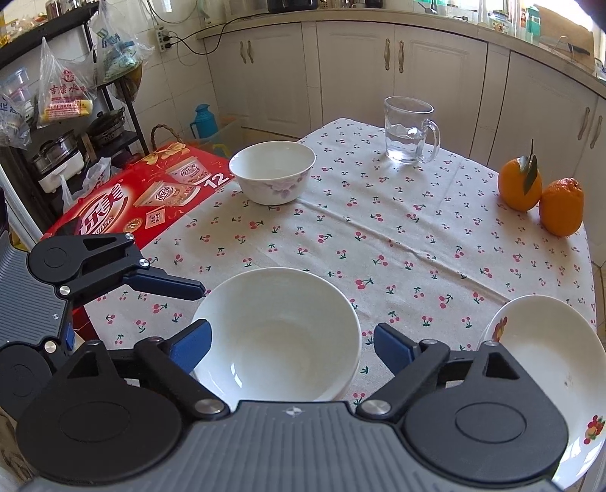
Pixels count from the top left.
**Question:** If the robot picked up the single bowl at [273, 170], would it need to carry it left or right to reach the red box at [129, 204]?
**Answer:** left

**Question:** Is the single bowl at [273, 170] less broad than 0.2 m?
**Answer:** yes

